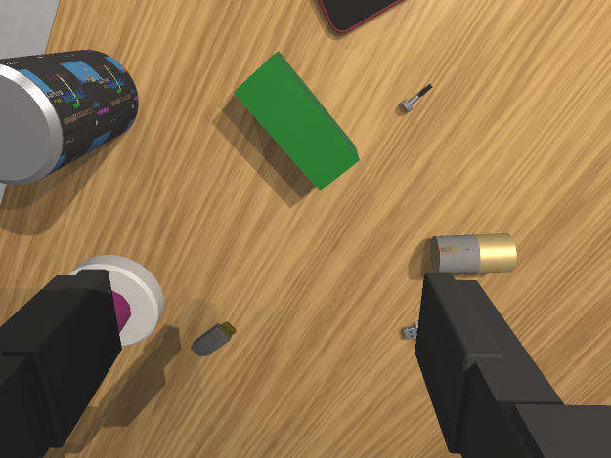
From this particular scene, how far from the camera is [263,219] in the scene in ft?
1.28

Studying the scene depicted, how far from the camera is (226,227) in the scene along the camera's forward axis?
0.39 metres

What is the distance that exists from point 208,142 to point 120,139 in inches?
2.81

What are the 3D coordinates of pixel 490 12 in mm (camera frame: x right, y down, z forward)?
(130, -152, 319)

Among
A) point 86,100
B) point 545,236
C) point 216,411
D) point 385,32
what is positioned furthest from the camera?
point 216,411

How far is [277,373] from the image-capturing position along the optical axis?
460 mm

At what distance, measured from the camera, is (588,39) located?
1.065ft

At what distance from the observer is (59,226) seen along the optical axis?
398 mm

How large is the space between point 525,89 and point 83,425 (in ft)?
1.79

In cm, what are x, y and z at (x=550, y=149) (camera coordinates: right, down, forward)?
(19.3, -6.2, 35.8)

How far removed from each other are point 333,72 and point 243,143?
89mm

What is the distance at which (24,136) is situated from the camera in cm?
24.1

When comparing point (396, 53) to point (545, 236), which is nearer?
point (396, 53)

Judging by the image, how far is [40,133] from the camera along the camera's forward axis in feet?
0.79

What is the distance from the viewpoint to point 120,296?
401mm

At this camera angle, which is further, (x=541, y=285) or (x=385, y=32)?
(x=541, y=285)

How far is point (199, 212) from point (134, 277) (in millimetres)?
83
